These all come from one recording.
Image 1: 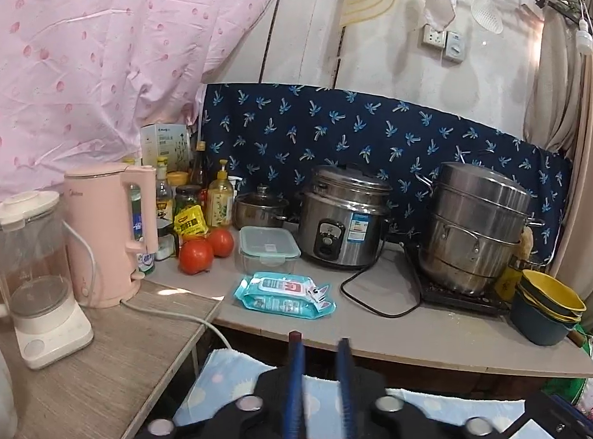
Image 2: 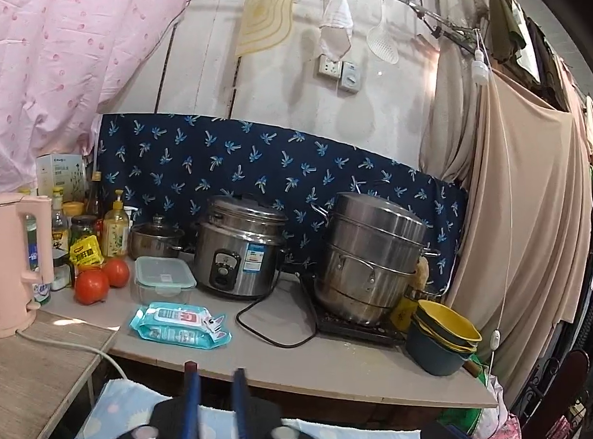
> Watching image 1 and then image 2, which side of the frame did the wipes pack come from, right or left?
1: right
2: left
1
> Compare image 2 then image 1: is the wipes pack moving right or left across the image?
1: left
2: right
2
